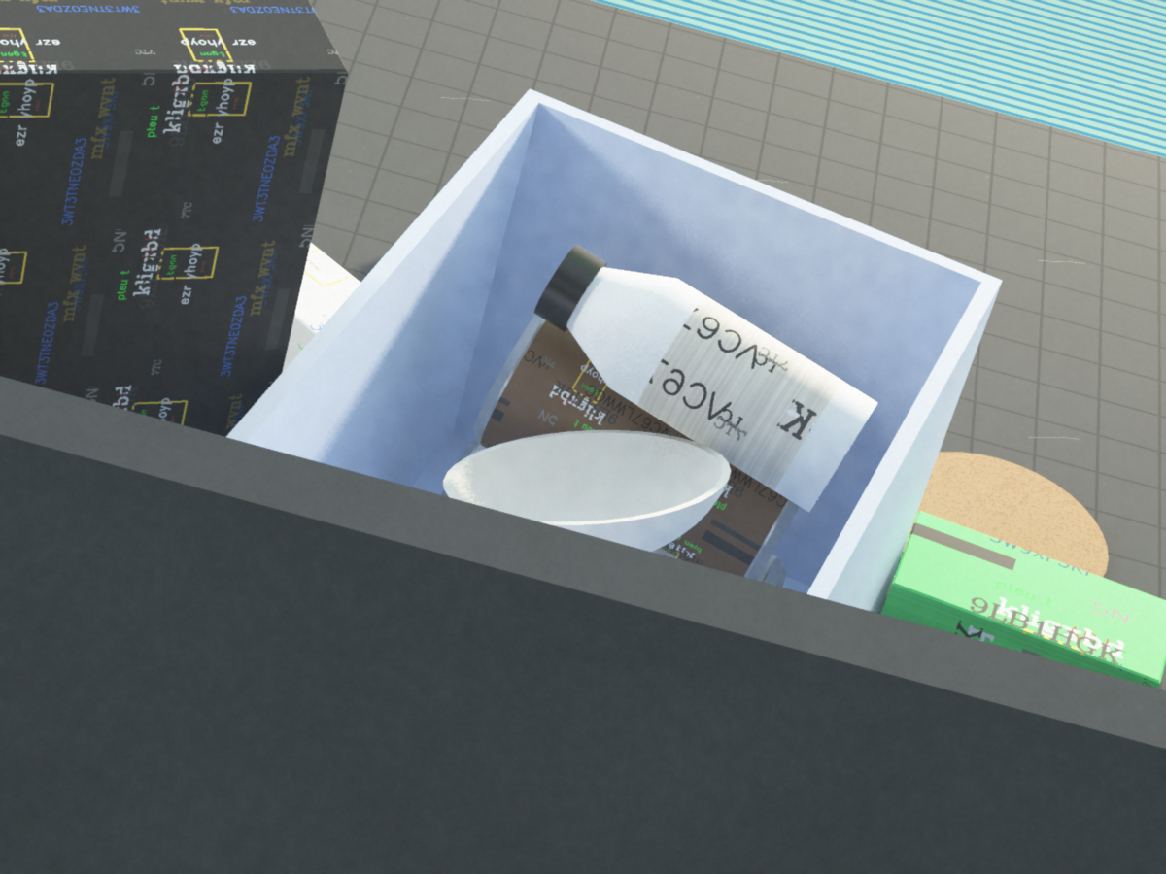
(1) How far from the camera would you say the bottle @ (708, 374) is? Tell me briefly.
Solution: 1.24 meters, roughly.
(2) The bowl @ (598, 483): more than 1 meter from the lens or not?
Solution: Yes.
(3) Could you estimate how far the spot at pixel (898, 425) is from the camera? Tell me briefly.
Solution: Maybe 1.36 meters.
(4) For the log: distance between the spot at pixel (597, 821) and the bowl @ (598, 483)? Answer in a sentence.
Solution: The distance is about 0.49 meters.
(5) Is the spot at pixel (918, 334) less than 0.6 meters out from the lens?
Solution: No.
